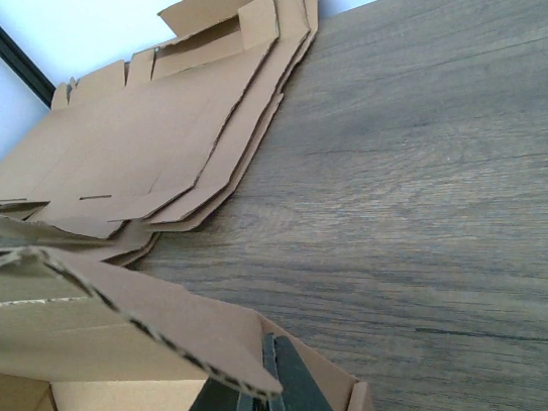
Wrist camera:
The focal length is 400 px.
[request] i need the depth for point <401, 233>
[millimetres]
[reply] 232 mm.
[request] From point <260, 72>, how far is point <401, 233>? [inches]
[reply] 11.4 in.
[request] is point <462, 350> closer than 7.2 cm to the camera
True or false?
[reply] False.
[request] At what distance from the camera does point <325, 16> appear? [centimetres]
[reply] 52.2 cm.
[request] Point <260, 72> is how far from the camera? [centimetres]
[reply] 45.0 cm.
